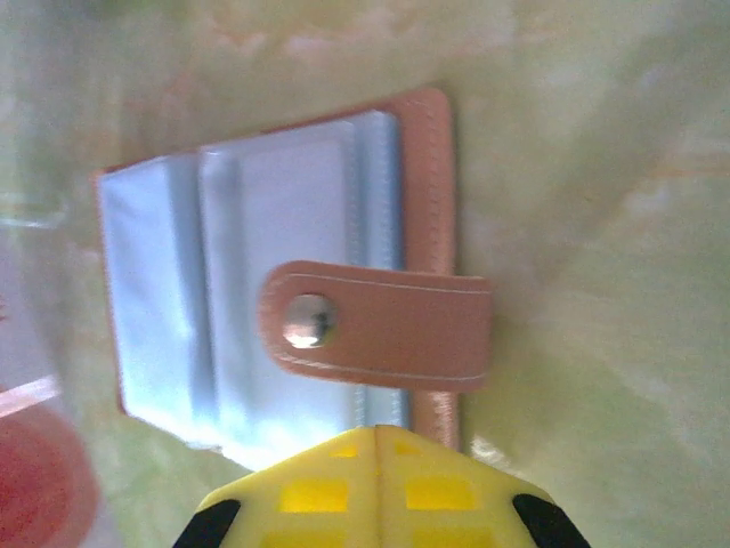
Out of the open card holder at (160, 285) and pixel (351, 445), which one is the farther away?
open card holder at (160, 285)

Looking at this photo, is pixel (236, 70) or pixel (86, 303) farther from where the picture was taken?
pixel (86, 303)

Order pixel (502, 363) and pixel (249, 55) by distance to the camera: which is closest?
pixel (502, 363)

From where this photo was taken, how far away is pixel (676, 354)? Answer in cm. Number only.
7.6

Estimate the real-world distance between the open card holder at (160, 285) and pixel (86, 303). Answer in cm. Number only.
9.4

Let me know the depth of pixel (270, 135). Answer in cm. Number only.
12.1

